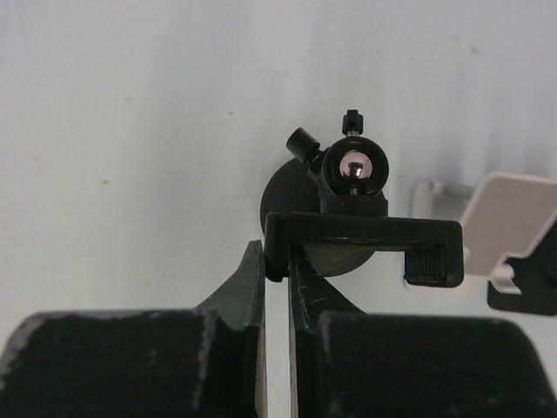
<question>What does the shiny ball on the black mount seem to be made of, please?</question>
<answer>It seems to be made of polished metal.</answer>
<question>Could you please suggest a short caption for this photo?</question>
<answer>Gripper above a black ball-head mount</answer>
<question>The point at (361,228) or the spot at (142,373), which one's closer? Format: JSON</question>
<answer>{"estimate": "spot at (142,373)"}</answer>
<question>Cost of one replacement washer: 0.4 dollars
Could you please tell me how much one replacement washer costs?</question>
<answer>One replacement washer costs 0.4 dollars.</answer>
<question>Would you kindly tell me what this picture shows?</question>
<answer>A dark two-fingered gripper reaches down to a black mount with a shiny metal ball on a pale surface, with white and black items off to the right.</answer>
